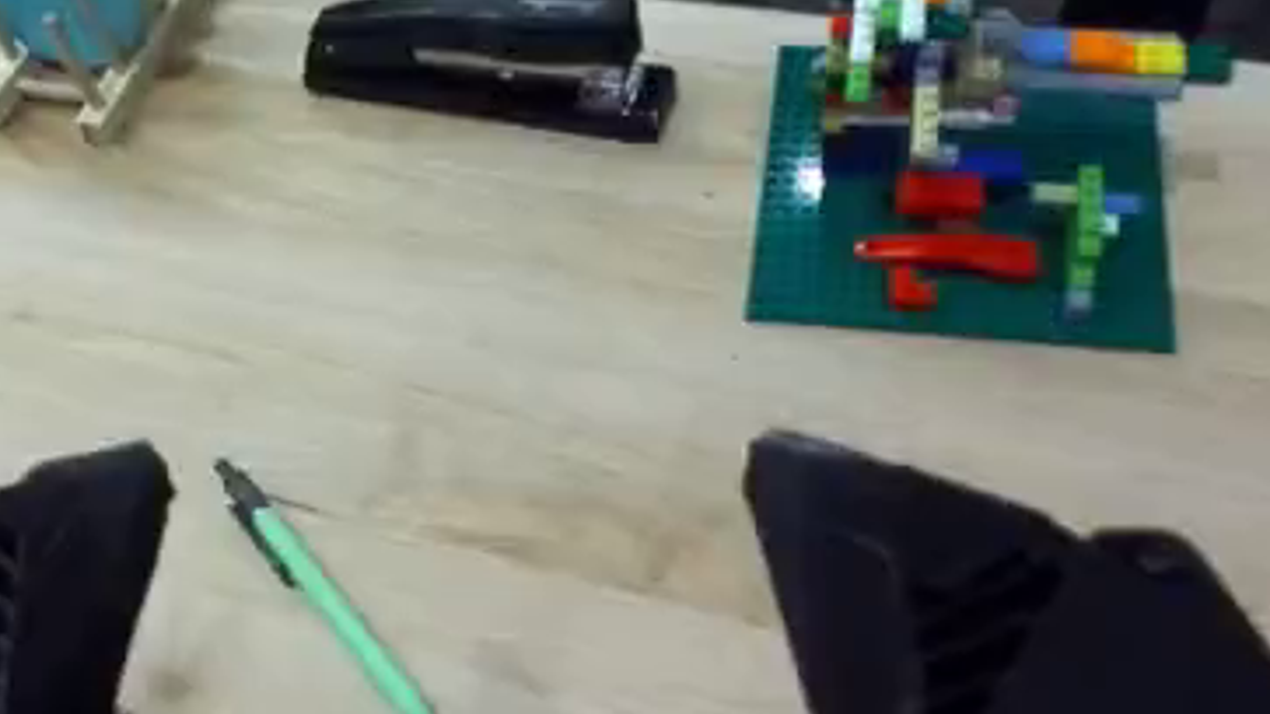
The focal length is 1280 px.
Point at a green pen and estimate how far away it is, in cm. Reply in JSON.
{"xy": [267, 530], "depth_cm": 50.0}
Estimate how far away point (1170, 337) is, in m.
0.485
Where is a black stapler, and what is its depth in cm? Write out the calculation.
Position in the image: (516, 57)
Edge pixels: (318, 20), (675, 75)
Span in pixels = sqrt((675 - 318)^2 + (75 - 20)^2) = 361 px
Real span: about 17.3 cm
Depth = focal length * real span / span in pixels = 1280 * 17.3 / 361 = 61.3 cm
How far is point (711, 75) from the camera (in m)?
0.608
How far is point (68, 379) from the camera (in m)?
0.570
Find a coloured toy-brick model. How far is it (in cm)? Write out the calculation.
Position in the image: (1005, 113)
Edge pixels: (776, 111), (1158, 158)
Span in pixels = sqrt((1158 - 776)^2 + (158 - 111)^2) = 385 px
Real span: about 15.7 cm
Depth = focal length * real span / span in pixels = 1280 * 15.7 / 385 = 52.2 cm
